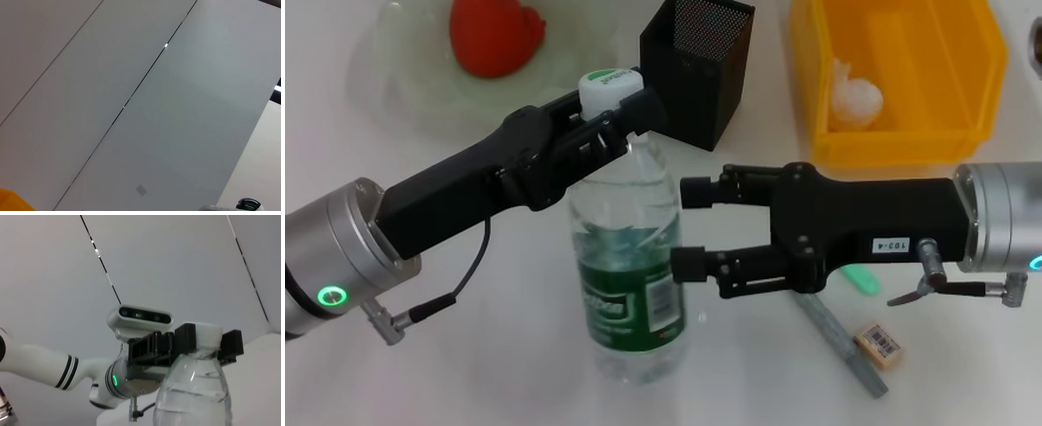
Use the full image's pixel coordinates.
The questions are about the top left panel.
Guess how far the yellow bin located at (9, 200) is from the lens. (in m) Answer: 0.493 m
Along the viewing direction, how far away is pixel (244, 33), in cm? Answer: 95.3 cm
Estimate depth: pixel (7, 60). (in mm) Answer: 448 mm
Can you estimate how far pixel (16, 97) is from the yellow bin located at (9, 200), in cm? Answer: 18.8 cm
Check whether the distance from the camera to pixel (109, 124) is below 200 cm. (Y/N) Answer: Y
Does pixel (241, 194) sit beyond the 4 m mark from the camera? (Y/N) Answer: N
